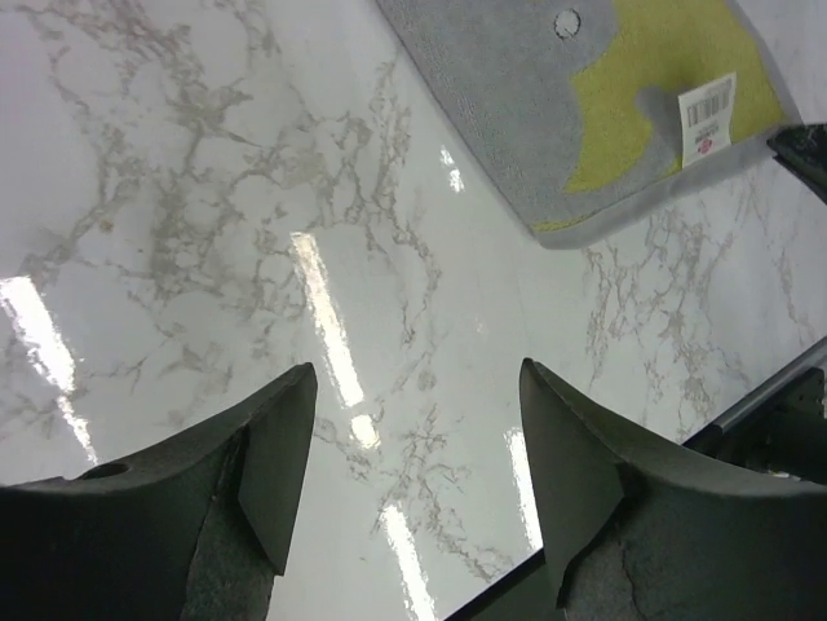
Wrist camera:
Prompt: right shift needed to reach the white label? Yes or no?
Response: yes

